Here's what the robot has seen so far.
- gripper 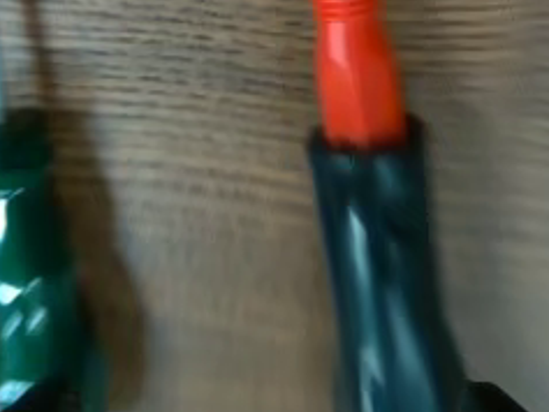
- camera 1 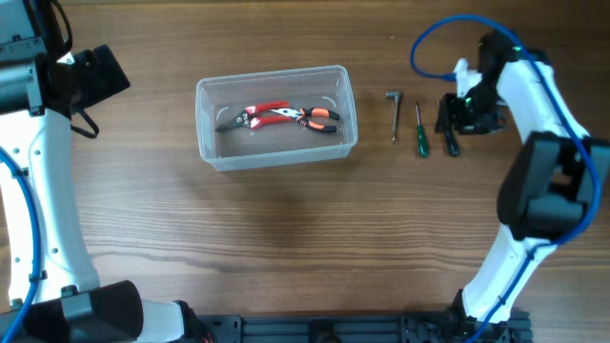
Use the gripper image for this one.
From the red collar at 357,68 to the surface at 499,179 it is 1.4 in.
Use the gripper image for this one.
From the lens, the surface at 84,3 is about 4.5 in away.
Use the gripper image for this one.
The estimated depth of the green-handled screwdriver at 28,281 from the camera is 4.9 in.
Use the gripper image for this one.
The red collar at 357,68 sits 3.9 in from the camera.
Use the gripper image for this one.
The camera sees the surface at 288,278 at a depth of 5.3 in.
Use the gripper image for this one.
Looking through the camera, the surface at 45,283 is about 5.0 in away.
